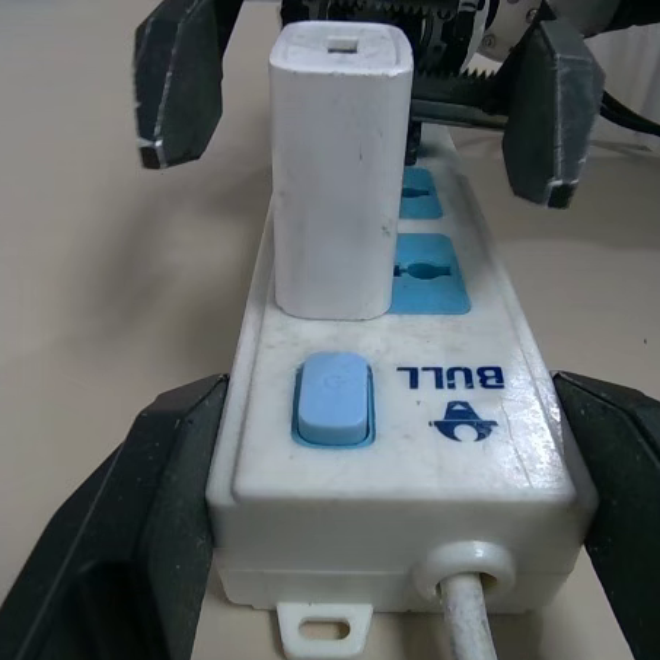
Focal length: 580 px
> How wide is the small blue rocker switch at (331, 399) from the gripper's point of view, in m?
0.013 m
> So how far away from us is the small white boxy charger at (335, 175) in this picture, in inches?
3.6 in
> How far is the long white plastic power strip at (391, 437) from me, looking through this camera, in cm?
8.9 cm
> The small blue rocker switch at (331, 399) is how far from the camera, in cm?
9.0 cm
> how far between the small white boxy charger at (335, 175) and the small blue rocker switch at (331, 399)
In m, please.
0.036 m
